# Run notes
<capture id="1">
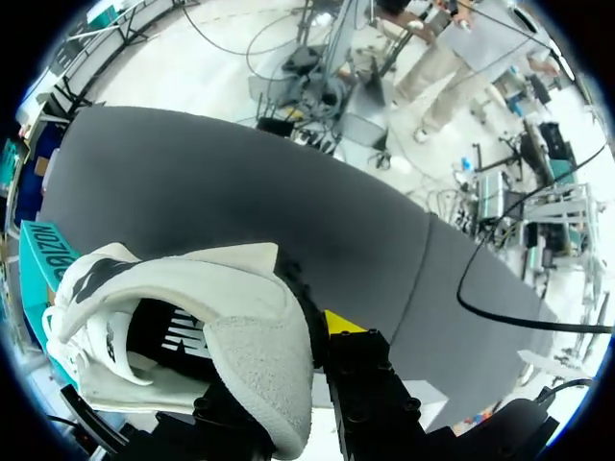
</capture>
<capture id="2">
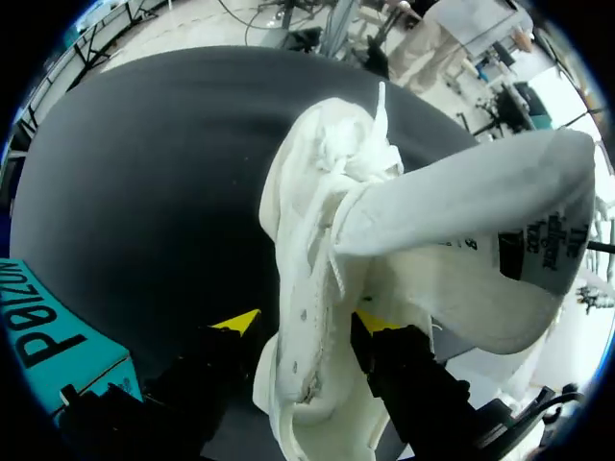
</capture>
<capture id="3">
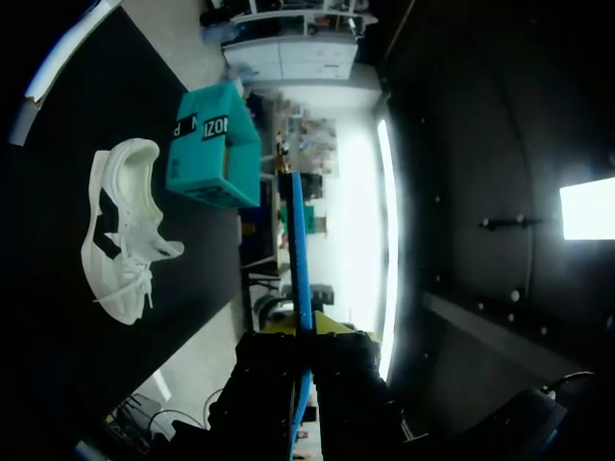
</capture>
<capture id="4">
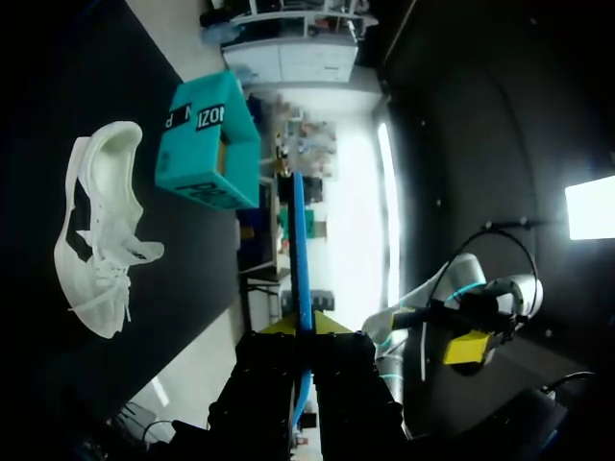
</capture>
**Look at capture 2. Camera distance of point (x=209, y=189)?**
~0.154m.

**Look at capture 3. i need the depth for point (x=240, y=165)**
~0.767m.

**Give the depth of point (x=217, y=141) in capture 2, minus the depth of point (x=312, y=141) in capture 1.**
-0.834m.

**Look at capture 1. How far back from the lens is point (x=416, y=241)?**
~0.366m.

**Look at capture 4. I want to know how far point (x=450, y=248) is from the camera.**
~2.525m.

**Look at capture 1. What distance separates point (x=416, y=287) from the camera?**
~0.360m.

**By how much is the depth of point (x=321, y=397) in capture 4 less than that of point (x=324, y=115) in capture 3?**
3.203m.

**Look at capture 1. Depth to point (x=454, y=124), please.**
~1.384m.

